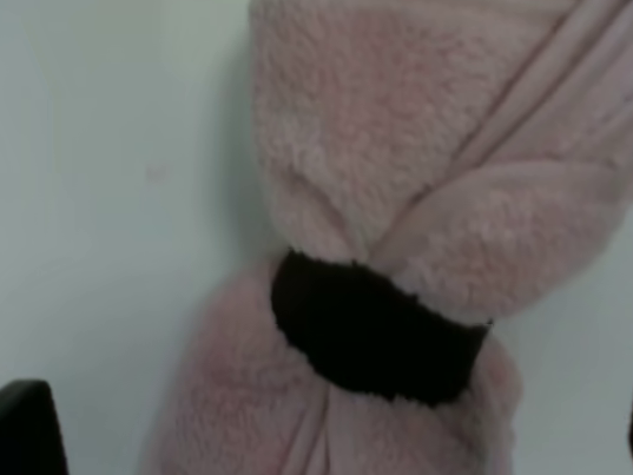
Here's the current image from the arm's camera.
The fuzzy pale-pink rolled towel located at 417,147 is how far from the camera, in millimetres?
~138 mm
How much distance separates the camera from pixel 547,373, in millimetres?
~247 mm
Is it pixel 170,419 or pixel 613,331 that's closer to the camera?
pixel 170,419
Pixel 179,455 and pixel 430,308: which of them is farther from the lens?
pixel 179,455
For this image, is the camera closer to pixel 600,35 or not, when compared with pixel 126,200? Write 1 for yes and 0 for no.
1
